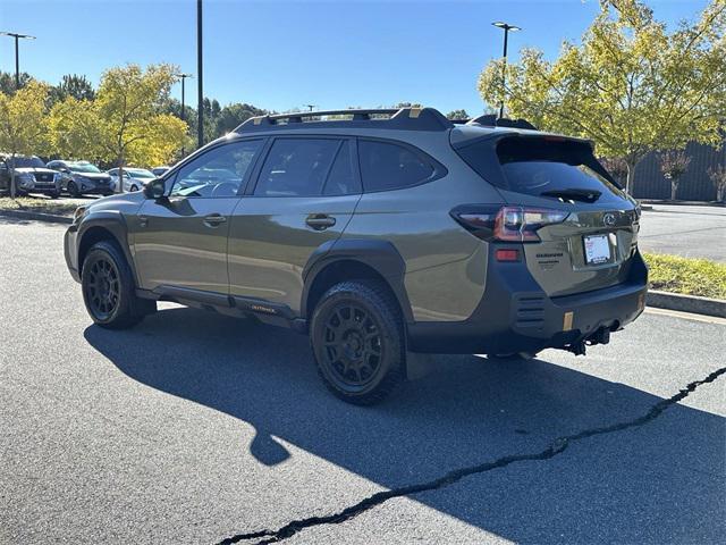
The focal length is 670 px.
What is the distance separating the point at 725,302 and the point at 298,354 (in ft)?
15.1

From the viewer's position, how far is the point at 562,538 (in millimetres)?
2779

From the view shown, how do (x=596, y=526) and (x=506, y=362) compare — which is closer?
(x=596, y=526)

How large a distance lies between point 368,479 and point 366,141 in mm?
2183

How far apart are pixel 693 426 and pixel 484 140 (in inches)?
83.8

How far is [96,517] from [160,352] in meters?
2.58

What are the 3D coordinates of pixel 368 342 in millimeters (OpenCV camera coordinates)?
(32, 435, 4195)

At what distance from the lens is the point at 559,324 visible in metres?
3.73

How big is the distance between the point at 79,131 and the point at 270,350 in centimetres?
1538

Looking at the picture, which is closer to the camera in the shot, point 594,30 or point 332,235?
point 332,235

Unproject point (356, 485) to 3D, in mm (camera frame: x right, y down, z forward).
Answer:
(-30, 1020, 3225)

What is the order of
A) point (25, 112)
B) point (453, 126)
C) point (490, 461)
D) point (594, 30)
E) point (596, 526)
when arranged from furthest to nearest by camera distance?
1. point (25, 112)
2. point (594, 30)
3. point (453, 126)
4. point (490, 461)
5. point (596, 526)

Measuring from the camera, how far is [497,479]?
3.30 meters

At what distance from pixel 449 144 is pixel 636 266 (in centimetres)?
162

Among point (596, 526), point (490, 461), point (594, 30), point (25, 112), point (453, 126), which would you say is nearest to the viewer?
point (596, 526)

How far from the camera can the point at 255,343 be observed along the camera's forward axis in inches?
227

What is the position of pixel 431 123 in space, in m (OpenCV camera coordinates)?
(0.43, -0.92, 4.17)

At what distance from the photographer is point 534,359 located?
5387mm

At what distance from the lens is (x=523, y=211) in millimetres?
3670

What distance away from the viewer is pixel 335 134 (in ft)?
15.1

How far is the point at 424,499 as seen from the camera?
310cm

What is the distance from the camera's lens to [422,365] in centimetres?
412

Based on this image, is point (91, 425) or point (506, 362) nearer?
point (91, 425)
